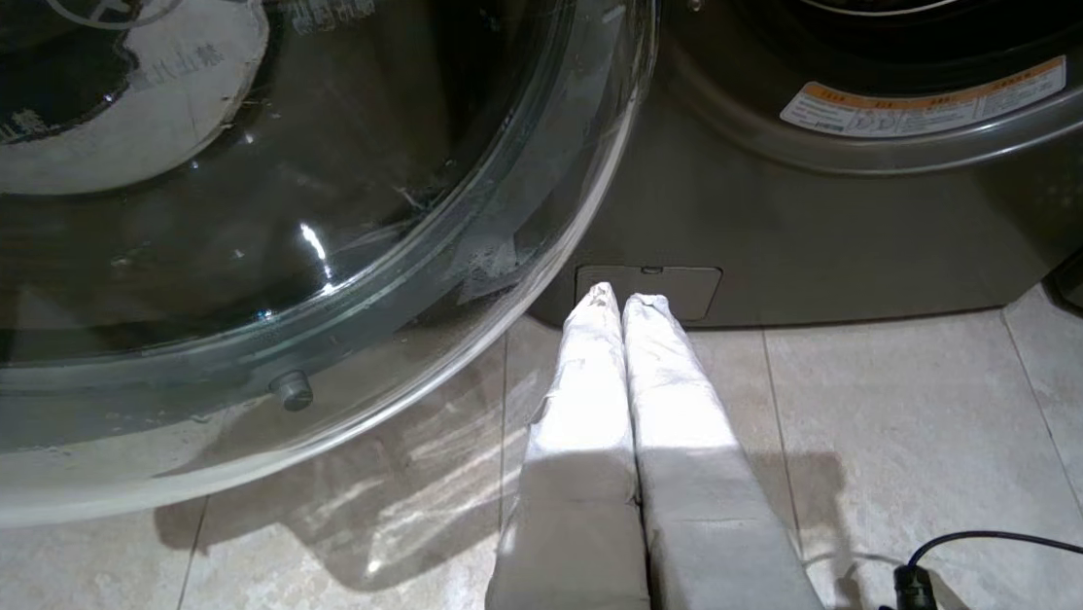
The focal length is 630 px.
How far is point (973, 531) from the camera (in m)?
0.705
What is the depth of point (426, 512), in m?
0.714
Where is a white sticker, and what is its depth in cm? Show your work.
Position in the image: (827, 110)
Opposite edges: (780, 117), (1063, 88)
Span in the image = √((1063 − 780)² + (117 − 88)²) = 284 px
Real span ≈ 24.8 cm
Distance = focal length × real span ÷ span in the image = 630 × 24.8 ÷ 284 = 55.0 cm
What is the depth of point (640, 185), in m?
0.590
